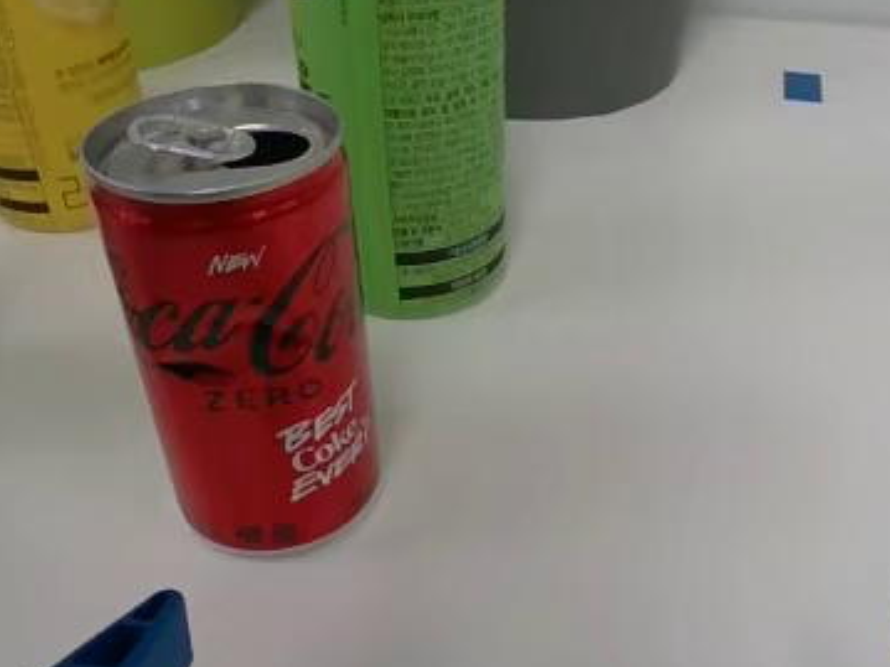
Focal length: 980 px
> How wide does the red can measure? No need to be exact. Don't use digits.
five centimetres
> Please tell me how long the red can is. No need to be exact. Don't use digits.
eleven centimetres
